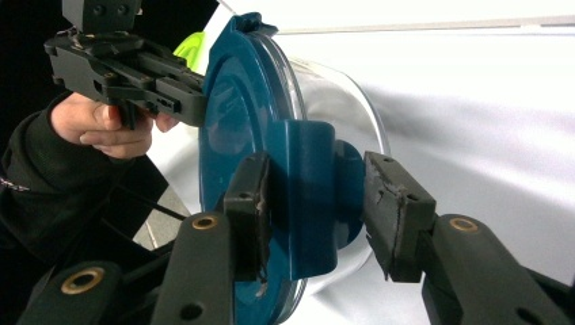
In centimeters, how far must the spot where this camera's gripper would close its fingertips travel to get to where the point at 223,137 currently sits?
8.8

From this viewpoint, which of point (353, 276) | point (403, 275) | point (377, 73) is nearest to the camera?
point (403, 275)

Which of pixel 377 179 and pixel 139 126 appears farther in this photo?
pixel 139 126

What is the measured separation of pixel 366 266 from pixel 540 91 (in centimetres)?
14.2

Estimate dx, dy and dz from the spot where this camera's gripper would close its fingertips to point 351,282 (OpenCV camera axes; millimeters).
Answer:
(33, 72, 79)

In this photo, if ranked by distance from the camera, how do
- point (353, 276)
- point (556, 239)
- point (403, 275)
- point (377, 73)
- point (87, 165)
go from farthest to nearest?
point (87, 165), point (377, 73), point (353, 276), point (556, 239), point (403, 275)

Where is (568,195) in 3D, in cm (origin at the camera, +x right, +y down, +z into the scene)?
(13.4, 1.6, 13.9)

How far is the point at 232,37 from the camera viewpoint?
0.136 meters

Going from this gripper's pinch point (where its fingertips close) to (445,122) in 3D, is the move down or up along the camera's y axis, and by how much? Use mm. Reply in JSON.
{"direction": "up", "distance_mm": 33}

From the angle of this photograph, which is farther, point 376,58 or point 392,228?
point 376,58

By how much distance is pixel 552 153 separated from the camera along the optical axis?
0.150m

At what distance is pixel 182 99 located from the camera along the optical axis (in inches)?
7.52

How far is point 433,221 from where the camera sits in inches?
2.82

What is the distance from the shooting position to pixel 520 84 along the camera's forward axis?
172 millimetres

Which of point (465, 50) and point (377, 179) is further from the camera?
point (465, 50)

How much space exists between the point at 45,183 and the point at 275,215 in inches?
11.85

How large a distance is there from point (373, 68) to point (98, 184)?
30.1cm

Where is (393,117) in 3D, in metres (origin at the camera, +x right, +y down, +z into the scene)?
(0.080, -0.034, 0.220)

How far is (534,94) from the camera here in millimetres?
165

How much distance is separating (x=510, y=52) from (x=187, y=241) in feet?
0.719

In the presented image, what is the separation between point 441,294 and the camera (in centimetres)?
6.3

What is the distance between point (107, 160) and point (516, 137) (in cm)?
33.0

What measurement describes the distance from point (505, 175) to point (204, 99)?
0.183 meters

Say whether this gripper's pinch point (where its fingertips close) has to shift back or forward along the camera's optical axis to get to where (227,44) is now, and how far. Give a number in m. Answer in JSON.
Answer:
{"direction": "forward", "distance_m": 0.036}

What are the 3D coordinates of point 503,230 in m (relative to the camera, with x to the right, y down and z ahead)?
(0.111, 0.035, 0.150)

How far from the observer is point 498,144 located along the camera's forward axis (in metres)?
0.167

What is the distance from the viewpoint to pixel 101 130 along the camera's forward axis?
24.0cm
